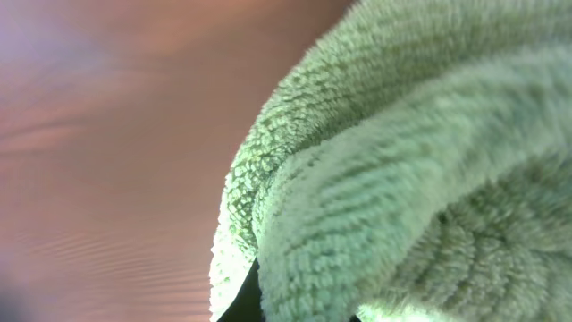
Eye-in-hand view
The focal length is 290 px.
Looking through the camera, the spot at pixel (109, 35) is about 18.2 cm away.
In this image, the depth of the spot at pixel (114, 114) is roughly 19.4 cm.
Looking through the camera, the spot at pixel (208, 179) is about 17.2 cm away.
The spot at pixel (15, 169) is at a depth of 26.2 cm.
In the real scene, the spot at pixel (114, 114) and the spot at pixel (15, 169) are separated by 15.2 cm, point to point.
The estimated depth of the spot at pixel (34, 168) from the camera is 24.9 cm.
